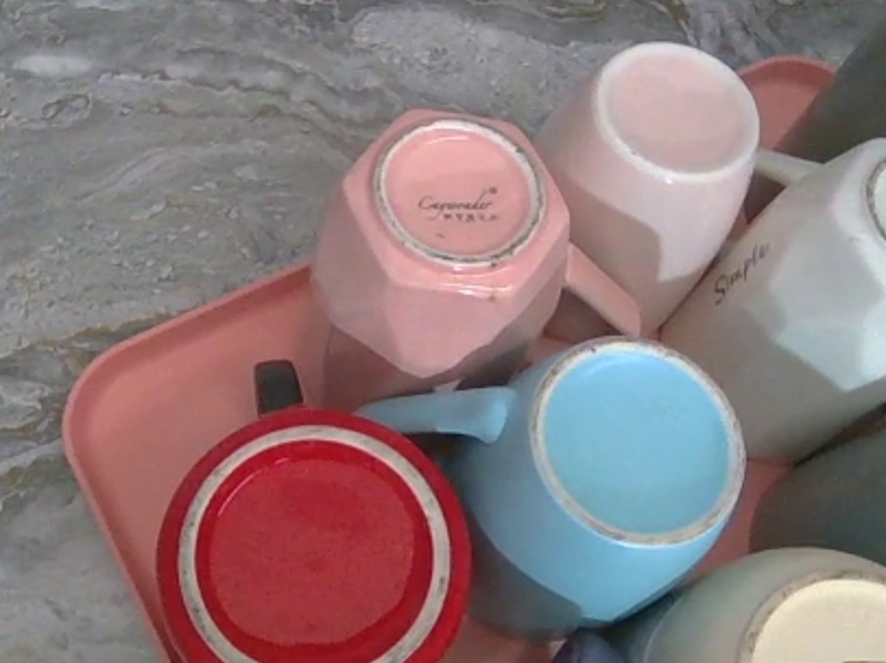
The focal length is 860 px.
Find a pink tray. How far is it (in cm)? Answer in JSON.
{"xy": [142, 411], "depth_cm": 31.7}
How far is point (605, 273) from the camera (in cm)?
28.5
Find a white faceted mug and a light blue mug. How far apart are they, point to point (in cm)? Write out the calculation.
White faceted mug: at (873, 280), depth ≈ 24.0 cm
Light blue mug: at (623, 465), depth ≈ 21.7 cm
Gap in the image plane ≈ 9.3 cm
Depth gap = 24.0 − 21.7 = 2.3 cm
Total distance = √(gap in the image plane² + depth gap²) = √(9.3² + 2.3²) = 9.6 cm
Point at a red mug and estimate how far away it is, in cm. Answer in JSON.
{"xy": [313, 563], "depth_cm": 22.0}
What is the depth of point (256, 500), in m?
0.224
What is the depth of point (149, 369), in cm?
32.3
